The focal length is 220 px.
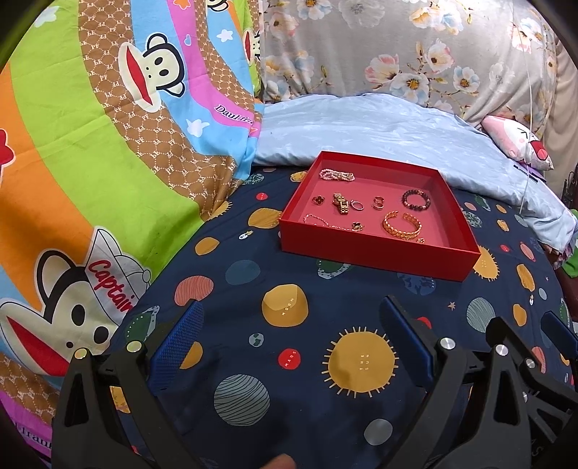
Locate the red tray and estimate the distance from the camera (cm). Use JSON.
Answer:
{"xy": [375, 253], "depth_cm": 22.7}

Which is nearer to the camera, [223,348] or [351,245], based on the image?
[223,348]

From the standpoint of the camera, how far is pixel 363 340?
0.18 meters

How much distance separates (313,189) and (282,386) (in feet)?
1.02

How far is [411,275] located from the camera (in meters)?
0.23

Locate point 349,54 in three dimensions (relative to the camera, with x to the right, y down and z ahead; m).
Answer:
(0.296, -0.887, 0.798)

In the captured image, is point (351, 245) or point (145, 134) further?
point (145, 134)

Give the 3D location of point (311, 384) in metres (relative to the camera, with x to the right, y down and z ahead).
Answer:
(0.018, 0.125, 0.155)

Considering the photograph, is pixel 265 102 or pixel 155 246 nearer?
pixel 155 246

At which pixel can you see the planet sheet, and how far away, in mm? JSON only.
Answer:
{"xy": [290, 358], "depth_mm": 174}

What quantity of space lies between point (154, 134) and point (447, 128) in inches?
42.80

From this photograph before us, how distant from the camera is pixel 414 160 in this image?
1.349 ft

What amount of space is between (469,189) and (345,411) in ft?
1.64

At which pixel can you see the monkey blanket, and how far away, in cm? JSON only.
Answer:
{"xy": [108, 285], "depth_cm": 18.9}

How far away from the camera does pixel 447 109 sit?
32.87 inches

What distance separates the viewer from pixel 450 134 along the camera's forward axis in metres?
0.67

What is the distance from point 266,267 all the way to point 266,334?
8.4 centimetres

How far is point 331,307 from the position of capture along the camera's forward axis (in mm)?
211

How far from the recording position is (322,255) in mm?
255

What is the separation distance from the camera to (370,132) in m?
0.56
